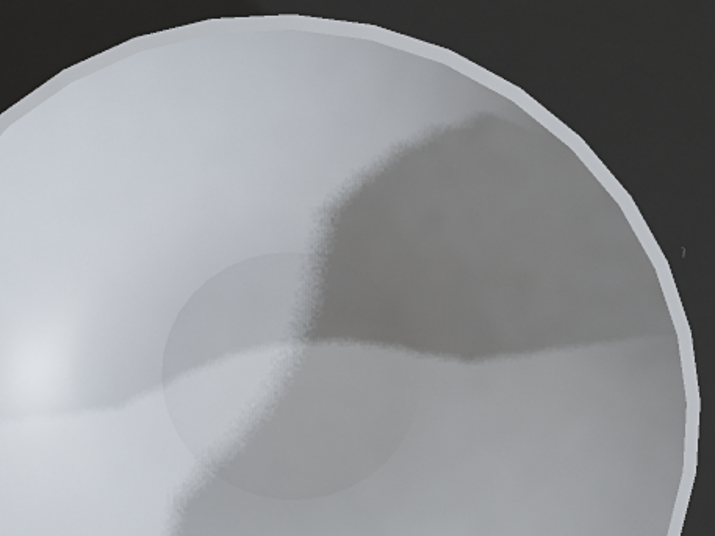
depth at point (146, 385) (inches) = 8.3
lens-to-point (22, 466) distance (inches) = 7.6
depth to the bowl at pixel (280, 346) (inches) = 8.4
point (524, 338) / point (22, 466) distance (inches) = 5.7
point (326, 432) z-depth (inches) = 8.5
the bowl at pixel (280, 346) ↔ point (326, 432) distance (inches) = 1.2
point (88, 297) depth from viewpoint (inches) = 7.8
